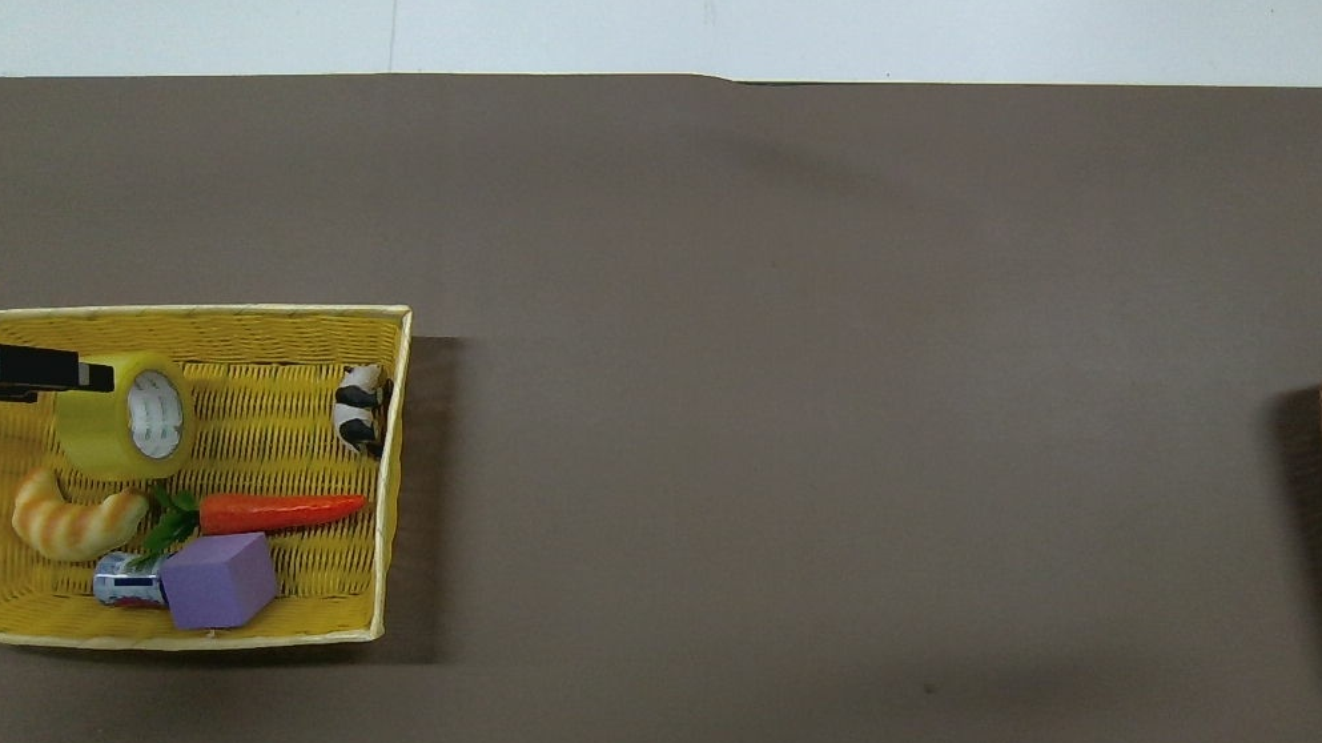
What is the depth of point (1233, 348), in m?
0.894
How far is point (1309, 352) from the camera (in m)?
0.895
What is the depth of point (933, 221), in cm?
91.5
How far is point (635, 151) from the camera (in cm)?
92.4
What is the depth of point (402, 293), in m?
0.890
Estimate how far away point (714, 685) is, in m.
0.850
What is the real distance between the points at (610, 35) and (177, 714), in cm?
76.7
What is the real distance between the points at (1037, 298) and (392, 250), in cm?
63.7
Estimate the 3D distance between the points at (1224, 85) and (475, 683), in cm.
94.7
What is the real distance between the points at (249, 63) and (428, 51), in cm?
18.4
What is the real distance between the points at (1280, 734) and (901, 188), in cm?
63.1
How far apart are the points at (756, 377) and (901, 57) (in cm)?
36.8
